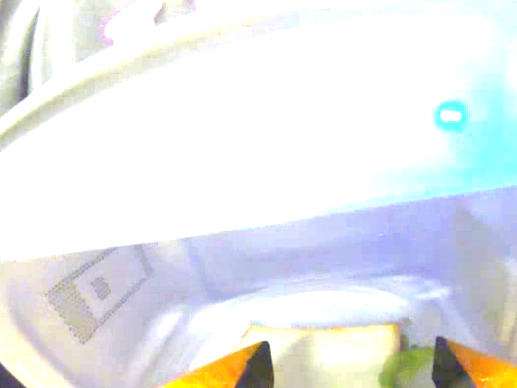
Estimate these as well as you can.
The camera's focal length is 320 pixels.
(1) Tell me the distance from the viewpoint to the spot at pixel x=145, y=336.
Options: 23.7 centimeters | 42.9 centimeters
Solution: 23.7 centimeters
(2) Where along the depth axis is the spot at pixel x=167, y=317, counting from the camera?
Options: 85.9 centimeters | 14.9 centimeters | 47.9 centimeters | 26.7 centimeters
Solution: 26.7 centimeters
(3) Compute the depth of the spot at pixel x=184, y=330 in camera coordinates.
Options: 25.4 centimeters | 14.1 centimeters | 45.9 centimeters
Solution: 25.4 centimeters
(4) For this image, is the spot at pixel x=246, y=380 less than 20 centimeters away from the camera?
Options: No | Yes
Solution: Yes
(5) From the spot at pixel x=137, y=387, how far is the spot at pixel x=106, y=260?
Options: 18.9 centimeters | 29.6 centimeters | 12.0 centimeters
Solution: 12.0 centimeters
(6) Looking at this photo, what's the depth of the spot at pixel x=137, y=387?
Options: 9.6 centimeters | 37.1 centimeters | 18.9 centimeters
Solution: 18.9 centimeters
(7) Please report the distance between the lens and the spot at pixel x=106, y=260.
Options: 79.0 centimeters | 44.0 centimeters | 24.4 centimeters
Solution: 24.4 centimeters
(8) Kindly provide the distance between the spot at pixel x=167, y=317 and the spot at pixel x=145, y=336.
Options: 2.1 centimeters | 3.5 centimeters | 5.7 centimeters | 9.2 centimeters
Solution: 3.5 centimeters
